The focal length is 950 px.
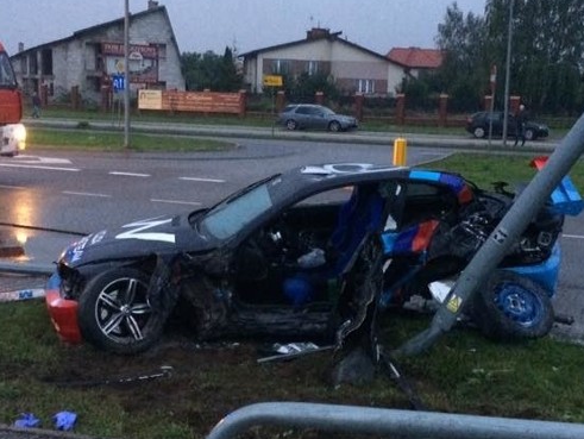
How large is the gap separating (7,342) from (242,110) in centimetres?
5346

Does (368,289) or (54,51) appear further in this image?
(54,51)

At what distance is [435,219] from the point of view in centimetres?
741

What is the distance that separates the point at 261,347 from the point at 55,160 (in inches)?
760

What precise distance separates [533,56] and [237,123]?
23.3m

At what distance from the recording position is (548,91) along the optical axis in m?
59.7

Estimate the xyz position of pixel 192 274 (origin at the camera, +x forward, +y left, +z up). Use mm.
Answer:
(6661, 700, -383)

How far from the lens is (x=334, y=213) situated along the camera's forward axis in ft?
26.4

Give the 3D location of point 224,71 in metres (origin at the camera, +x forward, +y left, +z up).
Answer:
(70.31, 5.00, 10.87)

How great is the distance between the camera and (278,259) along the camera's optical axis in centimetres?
732

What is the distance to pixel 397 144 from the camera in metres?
14.5

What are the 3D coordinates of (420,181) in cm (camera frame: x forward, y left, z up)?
(732, -99, 29)

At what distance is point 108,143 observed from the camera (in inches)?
1204

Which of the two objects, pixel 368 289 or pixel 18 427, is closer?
pixel 18 427

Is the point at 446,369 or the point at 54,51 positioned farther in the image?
the point at 54,51

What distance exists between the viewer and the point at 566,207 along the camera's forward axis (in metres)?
7.46

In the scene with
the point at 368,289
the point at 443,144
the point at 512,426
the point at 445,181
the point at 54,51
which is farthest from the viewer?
the point at 54,51

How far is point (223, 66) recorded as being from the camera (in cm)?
7106

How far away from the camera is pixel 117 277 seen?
6.63m

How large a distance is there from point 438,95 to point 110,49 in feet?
87.1

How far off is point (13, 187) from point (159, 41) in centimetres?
5801

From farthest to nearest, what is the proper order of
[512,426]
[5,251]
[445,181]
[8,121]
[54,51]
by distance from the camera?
1. [54,51]
2. [8,121]
3. [5,251]
4. [445,181]
5. [512,426]

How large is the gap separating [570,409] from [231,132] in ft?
129
